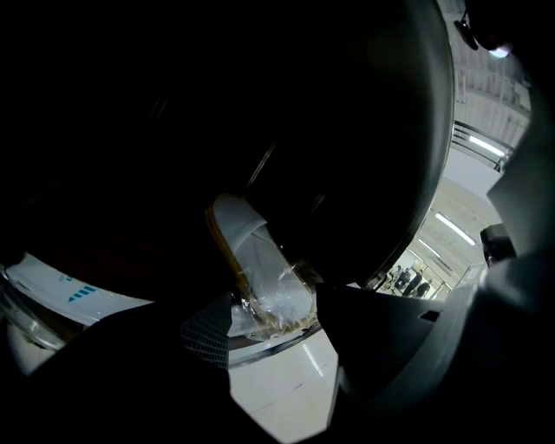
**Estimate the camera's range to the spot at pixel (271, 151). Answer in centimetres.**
42

